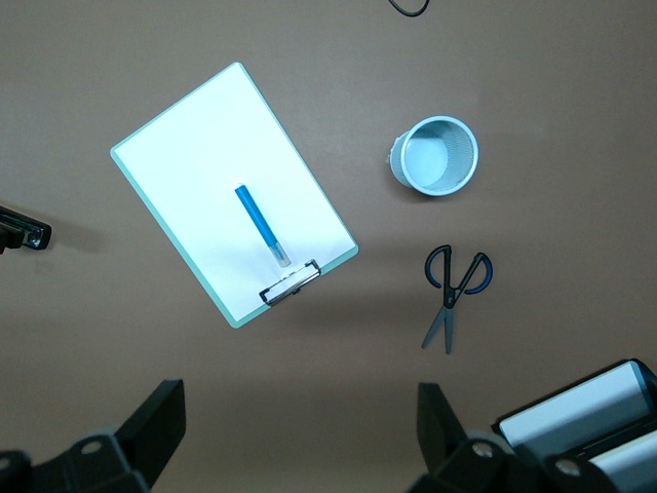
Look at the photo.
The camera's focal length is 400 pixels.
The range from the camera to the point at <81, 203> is 56 centimetres.
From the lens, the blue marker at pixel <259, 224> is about 55 centimetres away.
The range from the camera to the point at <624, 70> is 53 centimetres.
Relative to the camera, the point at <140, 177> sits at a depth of 56 centimetres.
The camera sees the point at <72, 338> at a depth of 60 centimetres.
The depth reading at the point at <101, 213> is 57 centimetres.
